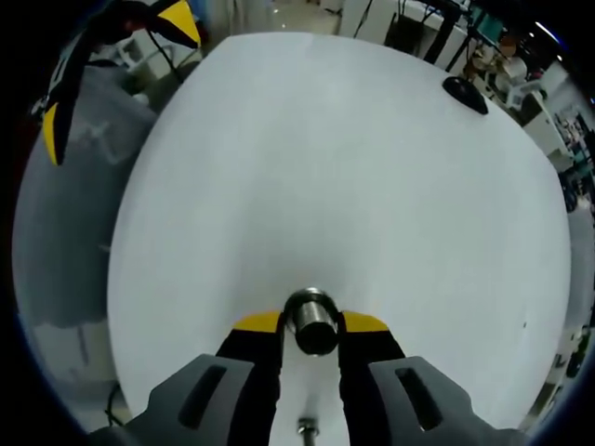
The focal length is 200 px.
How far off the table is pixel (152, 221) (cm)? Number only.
0
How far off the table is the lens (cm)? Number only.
15
